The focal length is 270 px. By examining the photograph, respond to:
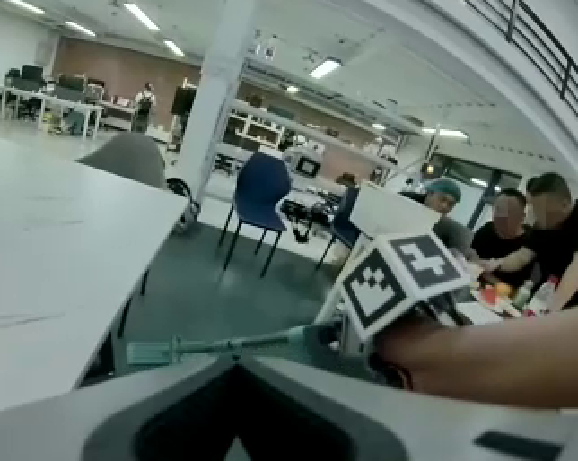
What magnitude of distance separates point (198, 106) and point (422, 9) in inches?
82.84

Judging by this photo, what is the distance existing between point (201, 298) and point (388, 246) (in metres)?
1.46

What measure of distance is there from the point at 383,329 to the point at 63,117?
5.82 meters

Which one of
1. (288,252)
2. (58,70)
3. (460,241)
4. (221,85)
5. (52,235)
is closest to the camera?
(52,235)

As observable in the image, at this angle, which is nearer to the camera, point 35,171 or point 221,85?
point 35,171

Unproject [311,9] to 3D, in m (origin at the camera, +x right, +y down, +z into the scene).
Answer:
(0.362, -2.617, 2.719)

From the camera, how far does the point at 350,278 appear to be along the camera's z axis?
0.732 feet

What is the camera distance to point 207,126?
198.2cm

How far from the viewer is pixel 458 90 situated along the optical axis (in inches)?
132.05

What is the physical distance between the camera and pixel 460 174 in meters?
4.60

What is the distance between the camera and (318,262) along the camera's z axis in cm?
254.5

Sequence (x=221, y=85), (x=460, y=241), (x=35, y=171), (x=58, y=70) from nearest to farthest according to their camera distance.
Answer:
1. (x=35, y=171)
2. (x=460, y=241)
3. (x=221, y=85)
4. (x=58, y=70)

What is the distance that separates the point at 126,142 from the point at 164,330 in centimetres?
91.5

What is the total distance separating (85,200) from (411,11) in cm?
272.2

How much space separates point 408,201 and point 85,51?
18.955 ft

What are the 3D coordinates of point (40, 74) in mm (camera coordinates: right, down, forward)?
(-4205, -2776, 3080)

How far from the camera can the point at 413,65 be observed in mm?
3167

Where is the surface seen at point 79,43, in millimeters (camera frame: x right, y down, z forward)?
(-3724, -3522, 3452)

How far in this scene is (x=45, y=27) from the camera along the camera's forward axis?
3070 mm

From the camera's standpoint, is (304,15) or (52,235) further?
(304,15)

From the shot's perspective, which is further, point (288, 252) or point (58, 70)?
point (58, 70)

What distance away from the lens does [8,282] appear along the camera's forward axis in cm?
22.2

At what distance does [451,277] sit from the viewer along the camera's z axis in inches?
7.78
